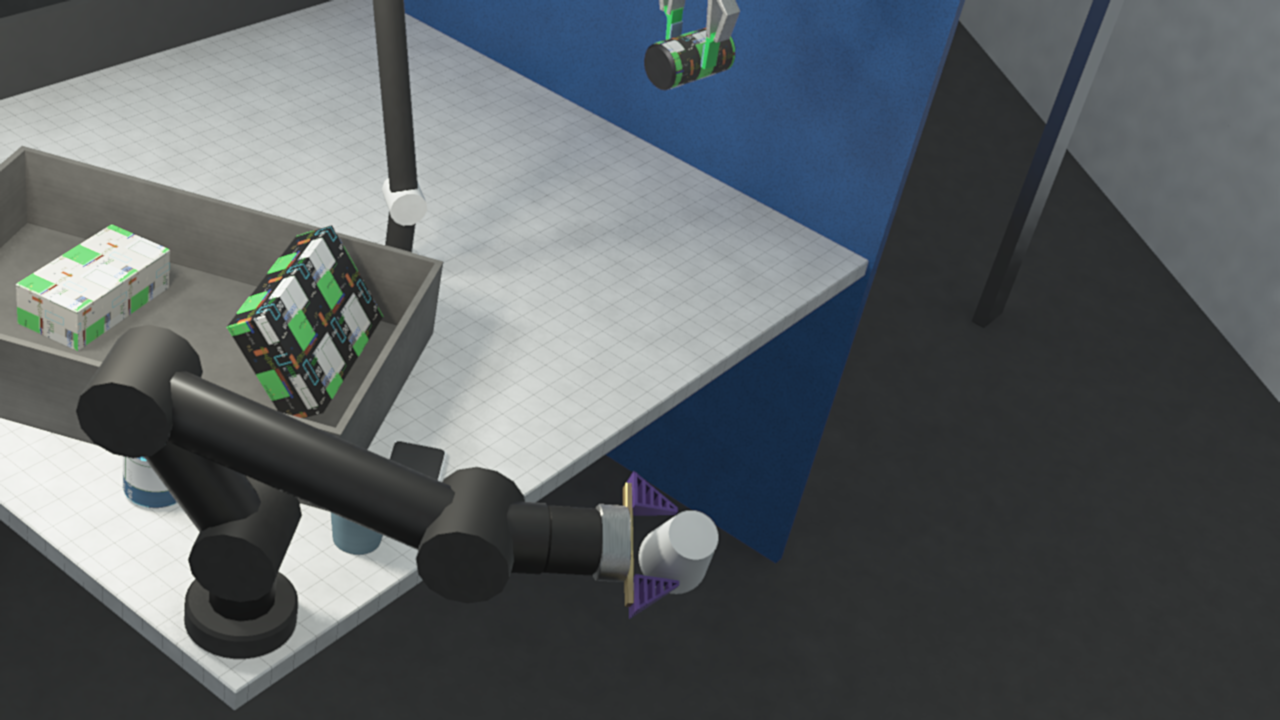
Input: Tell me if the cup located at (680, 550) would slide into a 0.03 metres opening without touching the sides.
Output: no
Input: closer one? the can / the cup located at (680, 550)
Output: cup
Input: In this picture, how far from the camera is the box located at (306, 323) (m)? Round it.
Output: 2.0
